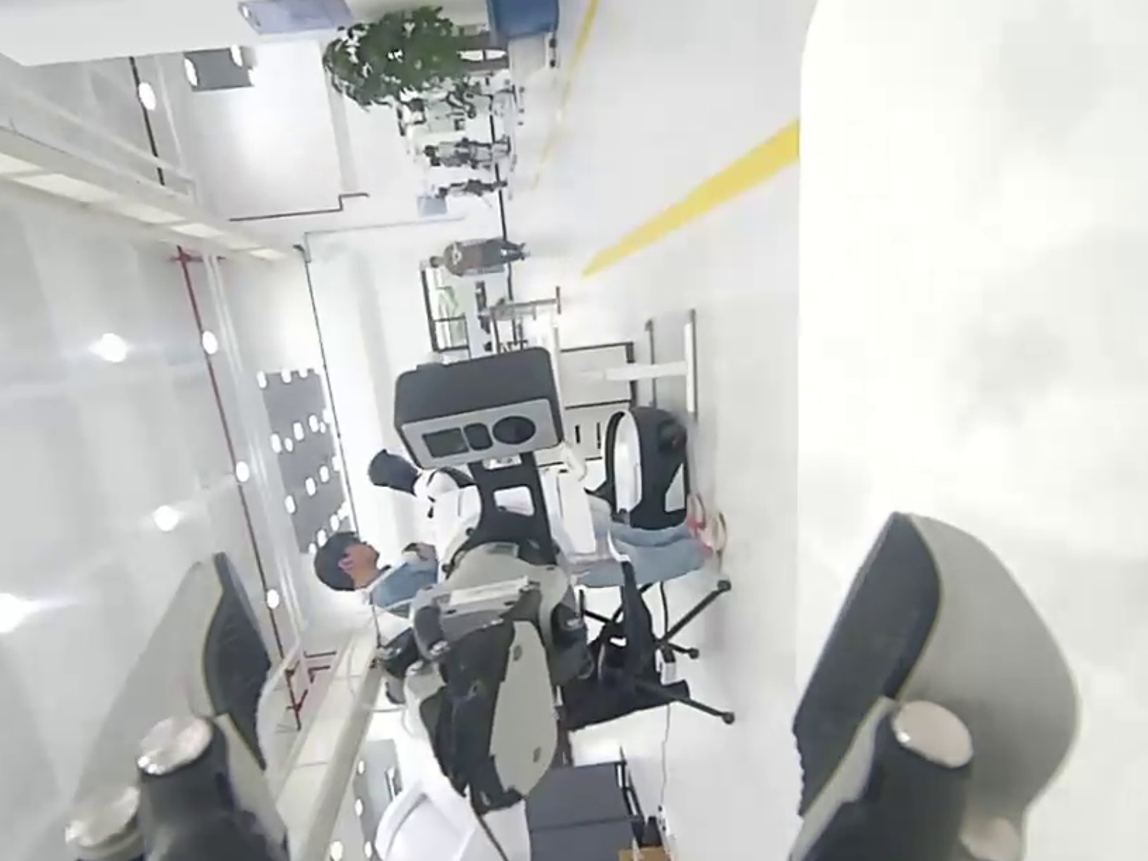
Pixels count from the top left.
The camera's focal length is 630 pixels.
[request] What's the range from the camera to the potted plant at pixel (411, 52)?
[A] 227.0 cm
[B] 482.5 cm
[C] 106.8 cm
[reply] [B] 482.5 cm
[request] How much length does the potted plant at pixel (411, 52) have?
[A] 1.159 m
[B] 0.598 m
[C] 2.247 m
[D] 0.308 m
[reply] [A] 1.159 m
